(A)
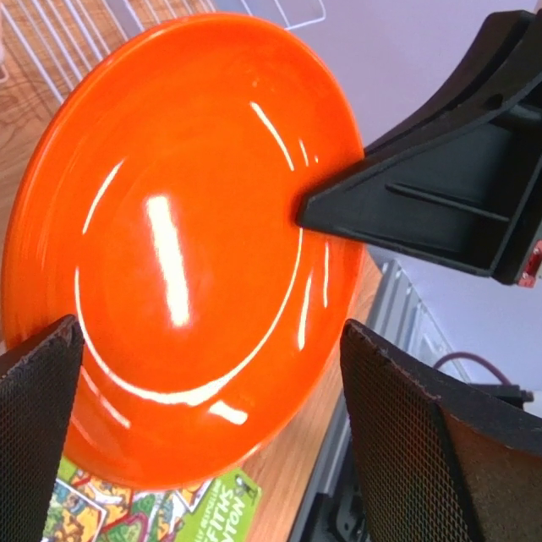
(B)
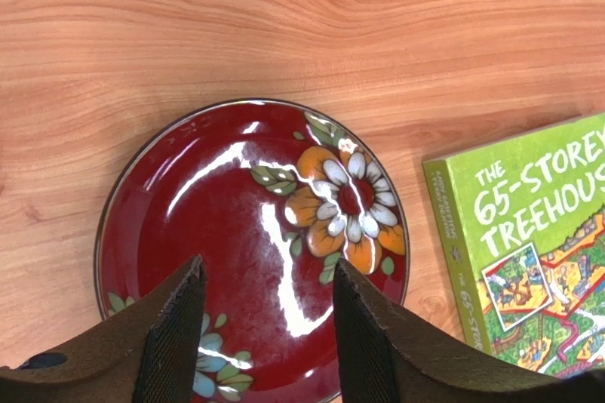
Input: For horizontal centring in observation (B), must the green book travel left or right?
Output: left
